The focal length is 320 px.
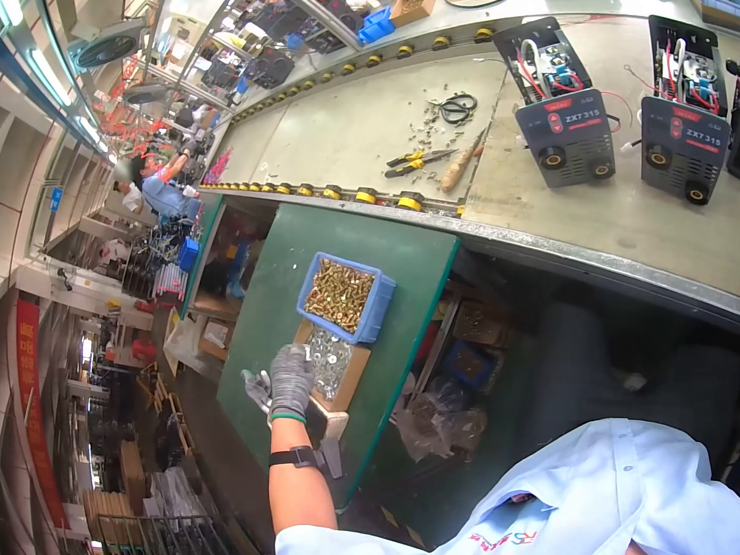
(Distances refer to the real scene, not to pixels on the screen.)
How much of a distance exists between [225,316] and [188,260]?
1.212 ft

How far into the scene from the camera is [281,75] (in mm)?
1419

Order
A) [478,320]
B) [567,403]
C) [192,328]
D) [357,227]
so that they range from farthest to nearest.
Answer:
[192,328]
[478,320]
[357,227]
[567,403]

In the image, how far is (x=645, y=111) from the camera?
214mm

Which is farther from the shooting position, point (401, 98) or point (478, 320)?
point (478, 320)

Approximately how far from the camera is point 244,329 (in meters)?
0.890

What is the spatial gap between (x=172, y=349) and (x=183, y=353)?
0.110 metres

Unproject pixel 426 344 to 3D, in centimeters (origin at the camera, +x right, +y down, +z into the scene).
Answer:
(23.2, 27.4, 127.2)

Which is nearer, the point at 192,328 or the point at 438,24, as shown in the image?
the point at 438,24

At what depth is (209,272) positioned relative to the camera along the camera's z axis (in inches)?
71.88

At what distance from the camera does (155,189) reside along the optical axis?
1.764 meters

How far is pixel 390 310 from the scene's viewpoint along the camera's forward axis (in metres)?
0.568

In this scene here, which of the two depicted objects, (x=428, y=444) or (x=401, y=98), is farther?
(x=428, y=444)

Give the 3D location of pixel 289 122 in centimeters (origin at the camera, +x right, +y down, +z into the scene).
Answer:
(-39.2, -73.8, 136.1)

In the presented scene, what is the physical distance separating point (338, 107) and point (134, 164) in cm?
174.3

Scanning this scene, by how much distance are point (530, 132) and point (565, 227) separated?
6.09 inches

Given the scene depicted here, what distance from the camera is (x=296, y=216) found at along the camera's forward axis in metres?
0.864

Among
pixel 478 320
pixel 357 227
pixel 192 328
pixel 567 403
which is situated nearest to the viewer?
pixel 567 403

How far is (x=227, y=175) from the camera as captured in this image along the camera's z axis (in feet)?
5.723

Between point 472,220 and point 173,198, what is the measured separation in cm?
238.8

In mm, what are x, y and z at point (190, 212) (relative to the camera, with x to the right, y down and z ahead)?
(-1076, -387, 1659)

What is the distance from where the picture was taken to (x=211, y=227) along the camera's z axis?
150.6 centimetres

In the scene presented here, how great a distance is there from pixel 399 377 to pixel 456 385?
64.8cm
